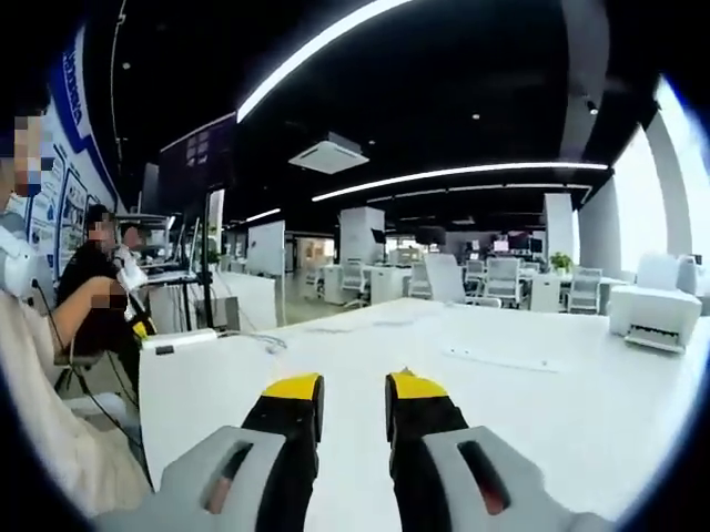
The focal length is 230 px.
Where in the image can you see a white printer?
(653, 316)

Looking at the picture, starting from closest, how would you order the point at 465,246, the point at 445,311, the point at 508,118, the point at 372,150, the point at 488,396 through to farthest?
the point at 488,396
the point at 445,311
the point at 508,118
the point at 372,150
the point at 465,246

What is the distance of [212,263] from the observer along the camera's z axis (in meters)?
2.792

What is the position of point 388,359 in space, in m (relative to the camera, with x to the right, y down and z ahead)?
(0.076, 0.197, 0.481)

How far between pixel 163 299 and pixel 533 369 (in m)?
2.112

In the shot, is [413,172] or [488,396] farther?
[413,172]

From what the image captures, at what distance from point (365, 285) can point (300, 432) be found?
159.14 inches

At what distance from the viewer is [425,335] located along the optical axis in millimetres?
634

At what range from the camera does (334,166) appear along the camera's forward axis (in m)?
3.620

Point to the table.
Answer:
(534, 410)

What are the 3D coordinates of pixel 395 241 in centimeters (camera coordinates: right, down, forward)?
(96.3, -66.7, 536.0)

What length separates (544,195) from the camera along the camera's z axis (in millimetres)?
3967

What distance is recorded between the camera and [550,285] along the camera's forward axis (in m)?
2.134

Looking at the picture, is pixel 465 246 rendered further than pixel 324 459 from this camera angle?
Yes

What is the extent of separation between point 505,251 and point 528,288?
2390mm

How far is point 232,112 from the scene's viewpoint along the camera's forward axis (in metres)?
0.749

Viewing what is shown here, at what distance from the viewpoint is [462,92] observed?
179.2cm

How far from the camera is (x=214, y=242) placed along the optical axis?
2.977m

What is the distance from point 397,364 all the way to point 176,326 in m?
1.816
